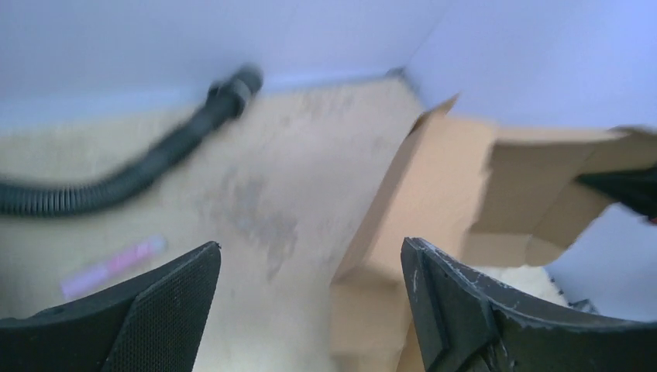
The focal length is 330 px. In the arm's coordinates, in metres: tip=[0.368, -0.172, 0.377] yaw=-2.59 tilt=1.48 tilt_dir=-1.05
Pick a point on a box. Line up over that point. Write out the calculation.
Box: at (434, 194)
Going straight down, the gripper lands at: (221, 365)
Offset right in the image ≈ 0.115 m
Offset up in the image ≈ 0.089 m
Image right, in the arm's axes = (cos(yaw), sin(yaw)) = (cos(-2.59), sin(-2.59)) = (-0.852, -0.524)
Image up, in the arm's axes = (-sin(yaw), cos(yaw)) = (0.524, -0.852)
Move = offset right · image right + offset up · image up = 0.115 · (-0.852, -0.524) + 0.089 · (0.524, -0.852) = (-0.051, -0.136) m
Goal = tip + move = (0.368, -0.172) + (-0.051, -0.136) = (0.317, -0.308) m
Distance to move = √((-0.051)² + (-0.136)²) = 0.145 m
Lined up already (within 0.02 m)? 0.145 ≥ 0.02, so no
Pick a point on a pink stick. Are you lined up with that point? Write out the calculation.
Pink stick: at (112, 267)
Going straight down, the gripper lands at: (221, 365)
Offset right in the image ≈ -0.153 m
Offset up in the image ≈ 0.097 m
Image right, in the arm's axes = (cos(yaw), sin(yaw)) = (cos(-2.59), sin(-2.59)) = (-0.852, -0.524)
Image up, in the arm's axes = (-sin(yaw), cos(yaw)) = (0.524, -0.852)
Move = offset right · image right + offset up · image up = -0.153 · (-0.852, -0.524) + 0.097 · (0.524, -0.852) = (0.181, -0.002) m
Goal = tip + move = (0.368, -0.172) + (0.181, -0.002) = (0.549, -0.174) m
Distance to move = √(0.181² + (-0.002)²) = 0.181 m
Lined up (within 0.02 m)? 0.181 ≥ 0.02, so no
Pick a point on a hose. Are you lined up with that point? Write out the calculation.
Hose: at (155, 167)
Going straight down, the gripper lands at: (221, 365)
Offset right in the image ≈ -0.144 m
Offset up in the image ≈ 0.234 m
Image right, in the arm's axes = (cos(yaw), sin(yaw)) = (cos(-2.59), sin(-2.59)) = (-0.852, -0.524)
Image up, in the arm's axes = (-sin(yaw), cos(yaw)) = (0.524, -0.852)
Move = offset right · image right + offset up · image up = -0.144 · (-0.852, -0.524) + 0.234 · (0.524, -0.852) = (0.245, -0.124) m
Goal = tip + move = (0.368, -0.172) + (0.245, -0.124) = (0.613, -0.296) m
Distance to move = √(0.245² + (-0.124)²) = 0.275 m
Lined up (within 0.02 m)? 0.275 ≥ 0.02, so no
